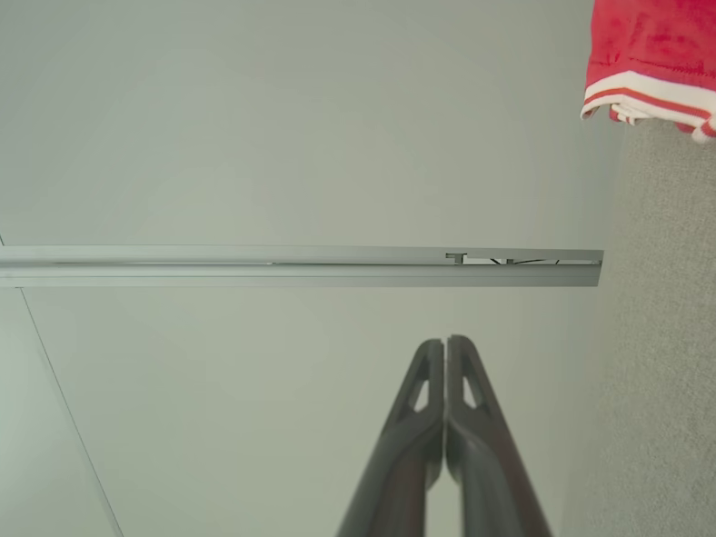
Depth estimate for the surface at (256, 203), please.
76.5cm
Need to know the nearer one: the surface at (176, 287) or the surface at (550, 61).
the surface at (550, 61)
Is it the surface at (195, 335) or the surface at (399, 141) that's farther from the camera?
the surface at (195, 335)
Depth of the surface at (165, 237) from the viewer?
81.5cm
